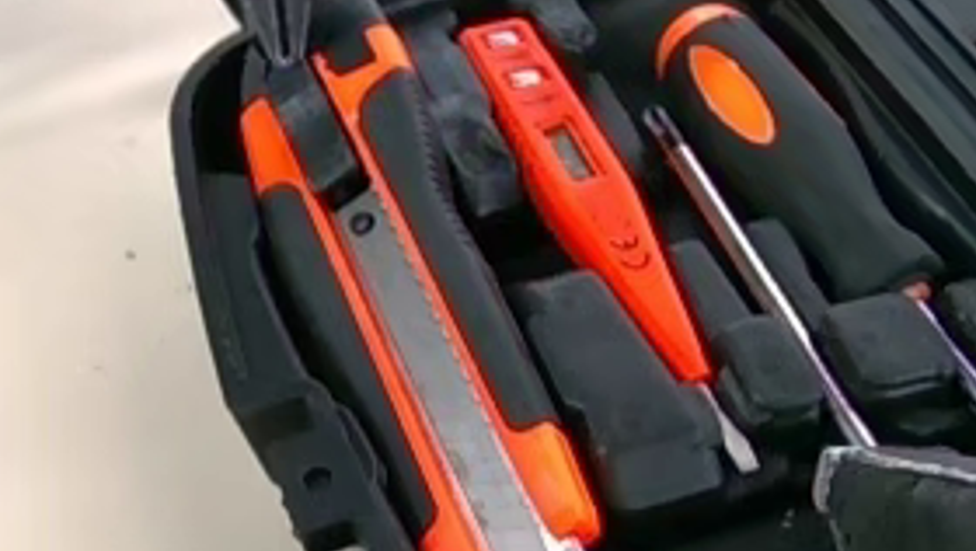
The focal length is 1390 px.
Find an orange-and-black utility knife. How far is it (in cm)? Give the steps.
Position in the image: (378, 266)
Edge pixels: (335, 385), (506, 314)
Size in the image = √((506 − 335)² + (385 − 314)²) = 185 px
Physical size ≈ 3.2 cm
Depth = focal length × physical size / size in the image = 1390 × 3.2 / 185 = 24.0 cm
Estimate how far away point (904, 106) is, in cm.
26.1
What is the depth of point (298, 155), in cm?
26.2
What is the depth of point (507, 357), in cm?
23.5
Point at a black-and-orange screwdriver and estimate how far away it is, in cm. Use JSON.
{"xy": [758, 120], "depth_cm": 26.6}
